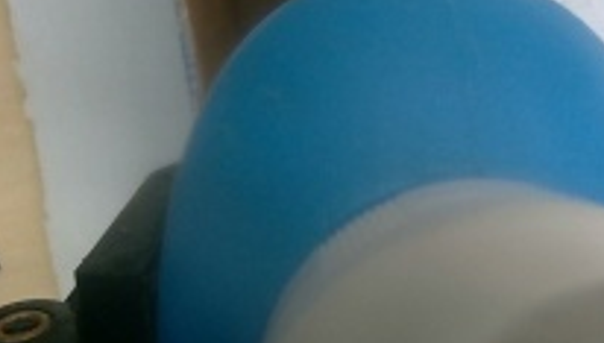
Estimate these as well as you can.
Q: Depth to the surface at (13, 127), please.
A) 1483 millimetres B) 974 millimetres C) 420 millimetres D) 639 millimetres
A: C) 420 millimetres
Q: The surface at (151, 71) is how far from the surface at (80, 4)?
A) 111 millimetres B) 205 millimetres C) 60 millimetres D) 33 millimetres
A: C) 60 millimetres
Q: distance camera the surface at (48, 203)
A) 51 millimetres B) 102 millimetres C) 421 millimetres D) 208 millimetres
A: C) 421 millimetres
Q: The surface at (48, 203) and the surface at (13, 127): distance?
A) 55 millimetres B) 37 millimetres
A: A) 55 millimetres
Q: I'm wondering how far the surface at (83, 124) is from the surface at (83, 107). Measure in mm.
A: 11 millimetres
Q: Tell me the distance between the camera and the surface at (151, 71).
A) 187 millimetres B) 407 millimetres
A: B) 407 millimetres
